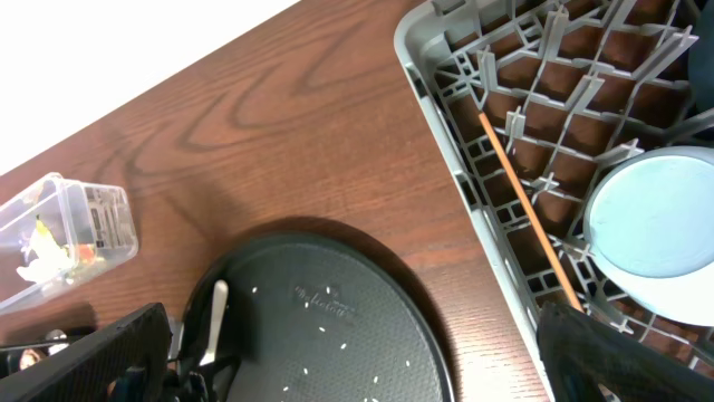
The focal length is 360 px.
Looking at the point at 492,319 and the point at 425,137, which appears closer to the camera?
the point at 492,319

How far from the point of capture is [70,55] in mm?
437

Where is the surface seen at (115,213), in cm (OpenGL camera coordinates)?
(-34.5, -2.1, -52.0)

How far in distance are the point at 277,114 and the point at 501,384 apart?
38.4 cm

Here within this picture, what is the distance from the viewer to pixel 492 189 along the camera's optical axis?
34.2 cm

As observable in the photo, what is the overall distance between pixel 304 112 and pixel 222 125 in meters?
0.13

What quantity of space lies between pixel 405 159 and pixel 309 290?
0.19 metres

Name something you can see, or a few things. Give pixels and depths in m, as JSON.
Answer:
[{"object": "thin orange rod", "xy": [524, 201], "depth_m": 0.317}]

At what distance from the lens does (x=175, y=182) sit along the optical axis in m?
0.51

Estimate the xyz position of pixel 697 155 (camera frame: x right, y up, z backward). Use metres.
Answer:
(0.207, 0.026, -0.215)

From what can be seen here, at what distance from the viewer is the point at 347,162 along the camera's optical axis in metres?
0.41

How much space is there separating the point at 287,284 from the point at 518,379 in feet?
0.86

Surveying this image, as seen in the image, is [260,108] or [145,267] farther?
[145,267]

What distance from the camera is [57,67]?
45.2cm

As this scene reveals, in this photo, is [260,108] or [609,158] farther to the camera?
[260,108]

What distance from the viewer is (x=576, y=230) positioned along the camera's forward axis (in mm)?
311

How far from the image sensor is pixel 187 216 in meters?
0.50

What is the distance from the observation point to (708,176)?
0.682ft
